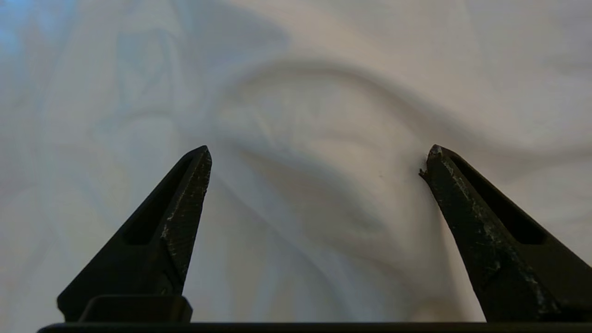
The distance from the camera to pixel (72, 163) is 25.0 cm.
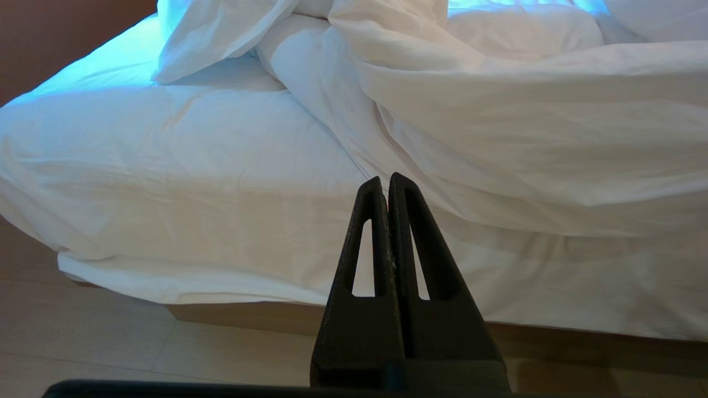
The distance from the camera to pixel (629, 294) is 47.5 cm.
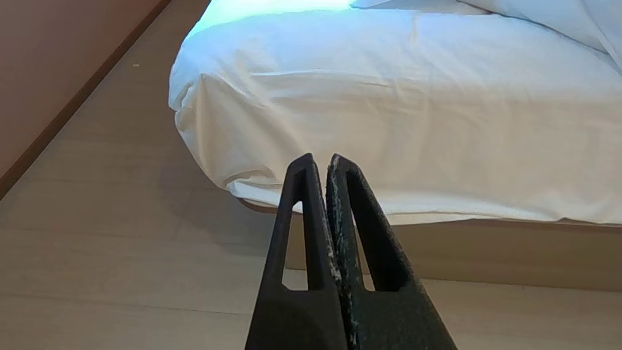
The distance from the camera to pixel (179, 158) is 129.0 cm.
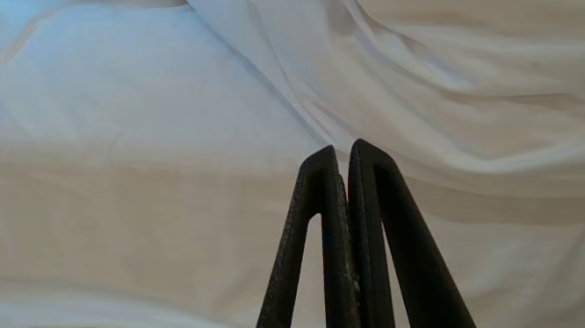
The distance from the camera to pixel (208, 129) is 47.3 cm.
